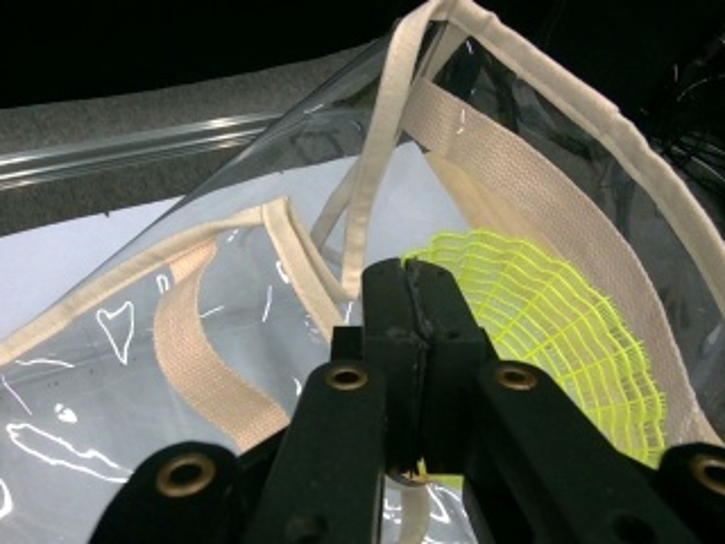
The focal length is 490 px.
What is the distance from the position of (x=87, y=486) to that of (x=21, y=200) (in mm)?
1034

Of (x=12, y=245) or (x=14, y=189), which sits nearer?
(x=12, y=245)

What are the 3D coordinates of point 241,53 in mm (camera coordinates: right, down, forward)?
(-295, -533, 1194)

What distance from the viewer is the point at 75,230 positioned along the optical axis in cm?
31.5

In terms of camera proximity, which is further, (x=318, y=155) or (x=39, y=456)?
(x=39, y=456)

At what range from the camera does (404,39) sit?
17.5 centimetres

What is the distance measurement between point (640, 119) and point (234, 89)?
113.7 centimetres

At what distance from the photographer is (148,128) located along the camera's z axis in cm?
118.4

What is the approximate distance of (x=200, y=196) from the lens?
0.21m

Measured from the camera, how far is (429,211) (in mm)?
386

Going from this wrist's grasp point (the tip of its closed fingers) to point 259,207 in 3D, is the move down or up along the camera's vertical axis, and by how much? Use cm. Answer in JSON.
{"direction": "up", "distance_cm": 3.3}

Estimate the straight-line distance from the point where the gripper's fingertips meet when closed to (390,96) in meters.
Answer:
0.10

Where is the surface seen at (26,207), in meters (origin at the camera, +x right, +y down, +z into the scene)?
(-0.719, -0.138, 1.043)

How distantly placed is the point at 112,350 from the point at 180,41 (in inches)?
40.35

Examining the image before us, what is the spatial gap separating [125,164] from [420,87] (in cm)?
111.9

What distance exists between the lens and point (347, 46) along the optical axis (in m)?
1.33

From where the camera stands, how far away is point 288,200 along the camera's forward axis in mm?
207

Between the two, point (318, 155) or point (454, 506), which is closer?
point (318, 155)

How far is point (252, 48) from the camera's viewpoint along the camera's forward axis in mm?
1197

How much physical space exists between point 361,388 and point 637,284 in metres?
0.14

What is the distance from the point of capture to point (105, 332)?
10.72 inches

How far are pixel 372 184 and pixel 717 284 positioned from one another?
133mm

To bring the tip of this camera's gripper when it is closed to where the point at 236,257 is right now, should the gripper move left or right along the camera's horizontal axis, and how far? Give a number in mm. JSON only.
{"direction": "left", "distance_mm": 63}

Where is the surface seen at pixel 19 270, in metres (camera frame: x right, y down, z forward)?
(-0.208, -0.001, 0.296)

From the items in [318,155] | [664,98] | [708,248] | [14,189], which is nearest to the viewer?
[708,248]

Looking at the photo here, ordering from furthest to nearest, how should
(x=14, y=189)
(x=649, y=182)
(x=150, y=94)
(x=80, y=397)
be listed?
(x=150, y=94) > (x=14, y=189) > (x=80, y=397) > (x=649, y=182)

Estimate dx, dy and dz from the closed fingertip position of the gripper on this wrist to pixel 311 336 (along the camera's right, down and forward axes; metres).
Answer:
(-0.041, 0.034, 0.198)
